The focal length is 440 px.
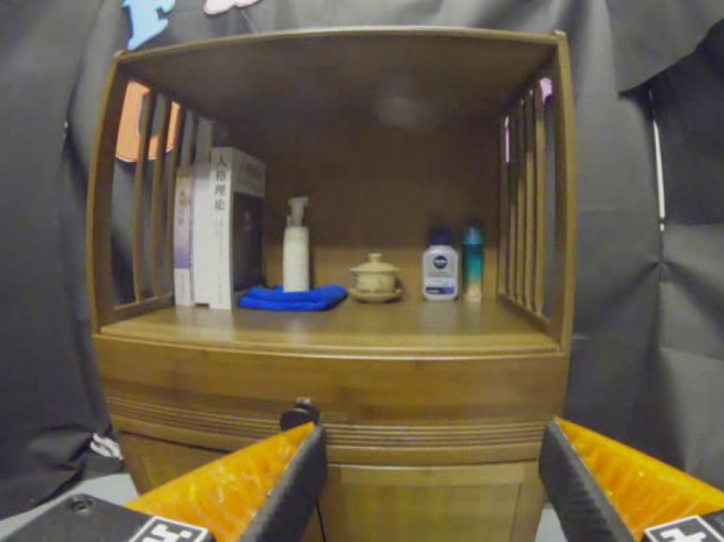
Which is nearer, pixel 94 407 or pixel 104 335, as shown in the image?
pixel 104 335

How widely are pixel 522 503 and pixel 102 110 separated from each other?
76.1 cm

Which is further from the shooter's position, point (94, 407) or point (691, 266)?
point (94, 407)

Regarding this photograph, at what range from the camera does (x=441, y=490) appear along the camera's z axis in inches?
17.38

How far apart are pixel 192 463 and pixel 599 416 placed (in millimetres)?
991

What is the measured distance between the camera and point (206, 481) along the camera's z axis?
0.10 m

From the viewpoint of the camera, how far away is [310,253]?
79.2cm

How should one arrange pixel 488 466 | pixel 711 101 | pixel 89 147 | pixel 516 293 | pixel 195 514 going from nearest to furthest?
1. pixel 195 514
2. pixel 488 466
3. pixel 516 293
4. pixel 711 101
5. pixel 89 147

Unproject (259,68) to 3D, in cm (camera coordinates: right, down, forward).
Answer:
(-14.6, -30.0, 51.0)

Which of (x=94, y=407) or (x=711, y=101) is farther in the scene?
(x=94, y=407)

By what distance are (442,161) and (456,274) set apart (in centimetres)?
23.4

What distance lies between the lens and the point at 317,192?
0.78m

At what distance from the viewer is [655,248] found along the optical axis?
0.93m

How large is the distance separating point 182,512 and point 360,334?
0.42 m

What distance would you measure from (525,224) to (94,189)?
0.56 metres

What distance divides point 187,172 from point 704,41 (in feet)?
3.61

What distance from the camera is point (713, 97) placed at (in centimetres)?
66.4

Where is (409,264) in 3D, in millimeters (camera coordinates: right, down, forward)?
(84, -12, 777)

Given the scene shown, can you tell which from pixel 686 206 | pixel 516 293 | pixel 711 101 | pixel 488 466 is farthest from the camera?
pixel 686 206

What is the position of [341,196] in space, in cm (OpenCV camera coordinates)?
(-3.9, -15.1, 77.8)

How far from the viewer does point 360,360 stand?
1.425 feet

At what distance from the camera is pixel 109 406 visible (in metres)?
0.47

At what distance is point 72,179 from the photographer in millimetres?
1089
